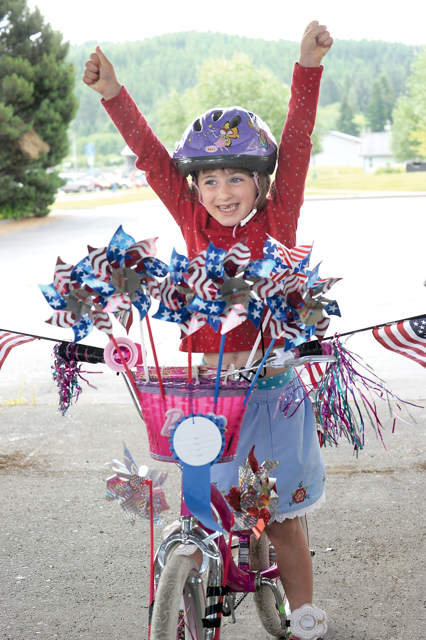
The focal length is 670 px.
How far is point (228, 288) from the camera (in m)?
1.433
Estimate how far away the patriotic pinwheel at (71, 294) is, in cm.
145.8
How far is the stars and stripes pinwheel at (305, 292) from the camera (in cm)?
150.4
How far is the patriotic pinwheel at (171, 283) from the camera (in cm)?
147.1
